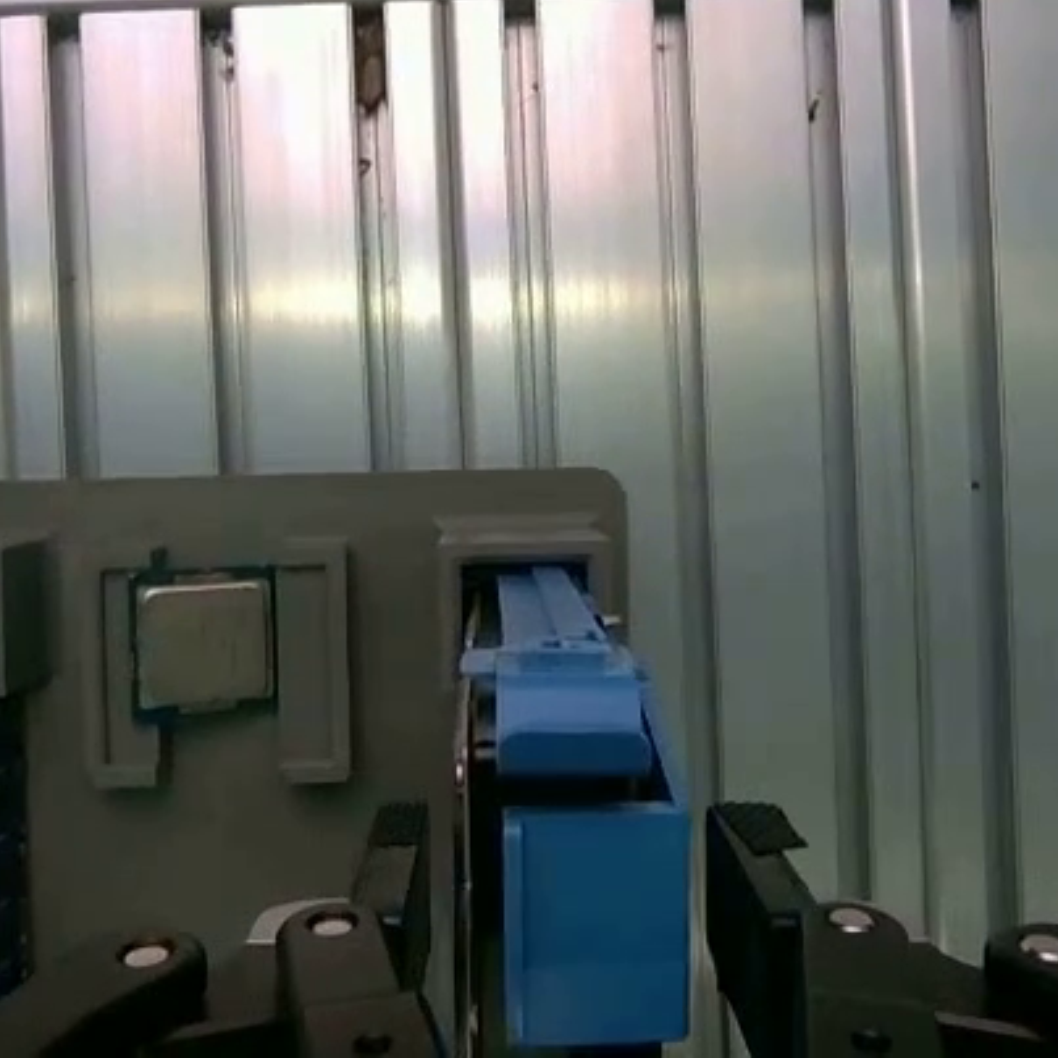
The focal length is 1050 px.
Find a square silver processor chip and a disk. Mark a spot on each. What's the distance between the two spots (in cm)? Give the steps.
Square silver processor chip: at (208, 639), depth ≈ 25.6 cm
Disk: at (571, 704), depth ≈ 12.0 cm
Gap in the image plane ≈ 8.3 cm
Depth gap = 25.6 - 12.0 = 13.6 cm
Straight-line distance = √(gap in the image plane² + depth gap²) = √(8.3² + 13.6²) = 15.9 cm
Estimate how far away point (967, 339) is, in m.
0.279
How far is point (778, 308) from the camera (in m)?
0.277
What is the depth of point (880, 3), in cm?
27.7
